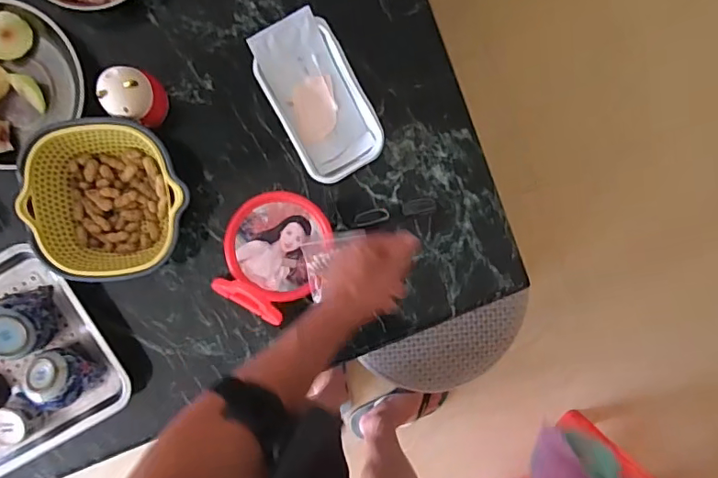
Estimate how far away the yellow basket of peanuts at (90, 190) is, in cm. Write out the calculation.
Opposite edges: (14, 201), (188, 201)
Real size ≈ 23.2 cm
Size in the image = 188 − 14 = 174 px
Focal length ≈ 530 px
Depth = focal length × real size / size in the image = 530 × 23.2 / 174 = 70.7 cm
